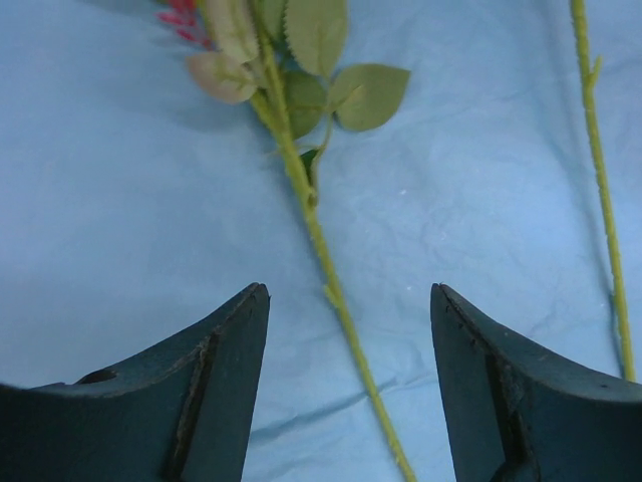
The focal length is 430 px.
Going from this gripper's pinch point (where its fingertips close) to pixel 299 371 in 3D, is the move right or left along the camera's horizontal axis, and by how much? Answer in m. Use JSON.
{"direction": "left", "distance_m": 0.020}

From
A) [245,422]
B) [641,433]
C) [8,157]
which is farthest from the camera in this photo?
[8,157]

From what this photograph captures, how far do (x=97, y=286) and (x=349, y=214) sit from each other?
0.404 feet

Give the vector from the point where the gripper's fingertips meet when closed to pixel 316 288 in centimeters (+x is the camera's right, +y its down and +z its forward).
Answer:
(-1.1, 0.4, 6.5)

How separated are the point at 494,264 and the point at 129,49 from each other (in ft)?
0.671

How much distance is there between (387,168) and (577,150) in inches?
4.07

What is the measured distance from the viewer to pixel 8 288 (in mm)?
206

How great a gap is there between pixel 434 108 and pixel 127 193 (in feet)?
0.503

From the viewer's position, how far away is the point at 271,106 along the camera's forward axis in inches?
7.54

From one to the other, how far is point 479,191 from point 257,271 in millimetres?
119

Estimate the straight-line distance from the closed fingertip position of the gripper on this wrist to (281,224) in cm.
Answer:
7.4

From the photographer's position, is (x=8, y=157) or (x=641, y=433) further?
(x=8, y=157)

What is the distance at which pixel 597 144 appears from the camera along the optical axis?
0.717ft

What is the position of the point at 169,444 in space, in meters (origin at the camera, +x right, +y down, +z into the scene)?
(-0.024, 0.033, 0.071)

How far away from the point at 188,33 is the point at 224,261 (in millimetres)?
107

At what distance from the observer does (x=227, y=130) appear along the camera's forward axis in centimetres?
20.8

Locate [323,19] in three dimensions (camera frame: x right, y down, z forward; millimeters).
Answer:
(1, -96, 188)

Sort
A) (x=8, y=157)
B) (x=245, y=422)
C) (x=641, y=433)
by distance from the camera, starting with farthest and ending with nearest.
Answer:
(x=8, y=157) → (x=245, y=422) → (x=641, y=433)

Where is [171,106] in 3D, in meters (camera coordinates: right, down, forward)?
(-0.069, -0.062, 0.206)

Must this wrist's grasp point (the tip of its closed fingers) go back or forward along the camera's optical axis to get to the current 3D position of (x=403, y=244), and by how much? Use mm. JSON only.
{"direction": "forward", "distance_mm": 67}

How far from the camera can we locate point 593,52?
0.218 meters

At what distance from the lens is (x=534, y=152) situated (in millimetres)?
218

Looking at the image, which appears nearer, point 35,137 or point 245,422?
point 245,422

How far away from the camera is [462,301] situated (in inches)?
4.94

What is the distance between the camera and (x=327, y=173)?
0.212m

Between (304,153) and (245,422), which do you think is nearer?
(245,422)

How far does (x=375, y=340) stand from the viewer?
217mm
